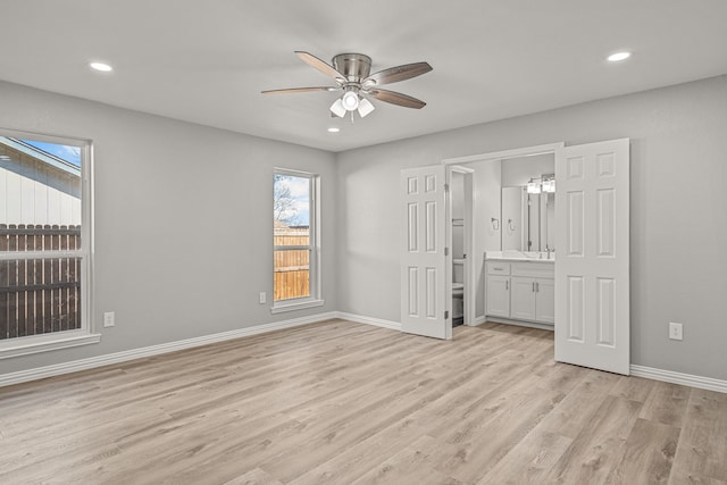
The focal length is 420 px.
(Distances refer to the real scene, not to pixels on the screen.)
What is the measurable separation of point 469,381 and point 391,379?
26.0 inches

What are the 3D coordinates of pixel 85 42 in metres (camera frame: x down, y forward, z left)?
(-1.30, 2.71, 1.80)

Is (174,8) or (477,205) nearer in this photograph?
(174,8)

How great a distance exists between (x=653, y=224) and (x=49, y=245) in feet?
17.5

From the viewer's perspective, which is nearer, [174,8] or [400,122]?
[174,8]

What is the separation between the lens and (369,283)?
19.2ft

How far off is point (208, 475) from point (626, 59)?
12.3 ft

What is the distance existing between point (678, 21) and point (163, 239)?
4.56 meters

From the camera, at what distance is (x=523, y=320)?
18.5 feet

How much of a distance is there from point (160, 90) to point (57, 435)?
106 inches

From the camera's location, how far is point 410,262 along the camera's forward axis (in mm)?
5246

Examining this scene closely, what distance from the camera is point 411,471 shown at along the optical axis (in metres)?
2.16

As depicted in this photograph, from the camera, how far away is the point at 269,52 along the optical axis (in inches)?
113

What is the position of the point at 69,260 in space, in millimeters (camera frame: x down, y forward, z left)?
(169, 3879, 2726)

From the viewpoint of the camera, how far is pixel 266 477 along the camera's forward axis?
2107mm

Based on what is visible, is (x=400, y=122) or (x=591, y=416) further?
(x=400, y=122)

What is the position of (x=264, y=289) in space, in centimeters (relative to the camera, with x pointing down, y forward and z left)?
(59, 529, 126)

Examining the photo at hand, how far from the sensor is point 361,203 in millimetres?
5922

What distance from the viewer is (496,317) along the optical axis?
19.3 ft

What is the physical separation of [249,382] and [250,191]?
2487mm

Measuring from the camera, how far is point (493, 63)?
3072 mm

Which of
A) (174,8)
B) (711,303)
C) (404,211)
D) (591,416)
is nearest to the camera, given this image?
(174,8)

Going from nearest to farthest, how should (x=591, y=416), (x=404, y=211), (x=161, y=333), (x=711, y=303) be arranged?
(x=591, y=416), (x=711, y=303), (x=161, y=333), (x=404, y=211)
